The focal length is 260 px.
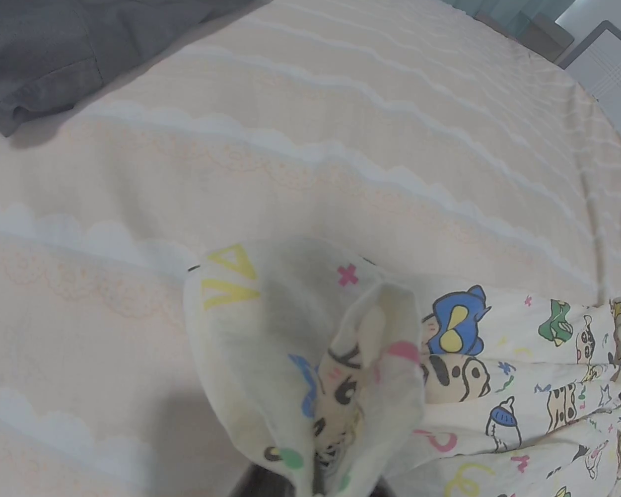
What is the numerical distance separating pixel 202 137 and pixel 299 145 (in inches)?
1.92

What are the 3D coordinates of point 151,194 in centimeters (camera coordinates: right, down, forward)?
(-6.8, -2.5, 10.1)

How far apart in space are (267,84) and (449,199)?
134 mm

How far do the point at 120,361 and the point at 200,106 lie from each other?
0.131 metres

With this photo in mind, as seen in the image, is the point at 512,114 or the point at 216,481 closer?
the point at 216,481

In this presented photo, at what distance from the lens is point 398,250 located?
12.1 cm

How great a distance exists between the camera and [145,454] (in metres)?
0.061

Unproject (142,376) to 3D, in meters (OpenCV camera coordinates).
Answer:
(-0.059, 0.043, 0.073)

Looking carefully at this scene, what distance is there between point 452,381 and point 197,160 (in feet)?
0.477

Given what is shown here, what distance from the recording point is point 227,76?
0.145 metres

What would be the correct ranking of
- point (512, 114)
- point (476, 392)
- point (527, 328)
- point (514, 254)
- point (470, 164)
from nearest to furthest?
point (476, 392)
point (527, 328)
point (514, 254)
point (470, 164)
point (512, 114)

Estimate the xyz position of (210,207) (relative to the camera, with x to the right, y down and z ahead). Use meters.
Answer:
(-0.042, -0.018, 0.105)

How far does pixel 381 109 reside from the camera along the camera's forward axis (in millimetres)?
168

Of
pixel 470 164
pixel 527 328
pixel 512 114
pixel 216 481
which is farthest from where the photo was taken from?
pixel 512 114

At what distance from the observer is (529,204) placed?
7.32 inches

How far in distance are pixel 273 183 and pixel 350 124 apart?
2.74 inches

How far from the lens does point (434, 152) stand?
165mm

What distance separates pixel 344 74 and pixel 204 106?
0.109 meters

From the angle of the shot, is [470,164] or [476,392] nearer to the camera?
[476,392]

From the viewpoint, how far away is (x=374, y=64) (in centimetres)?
20.0

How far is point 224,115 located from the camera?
129mm

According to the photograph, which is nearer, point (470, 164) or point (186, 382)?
point (186, 382)

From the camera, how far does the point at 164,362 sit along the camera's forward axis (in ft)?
0.252
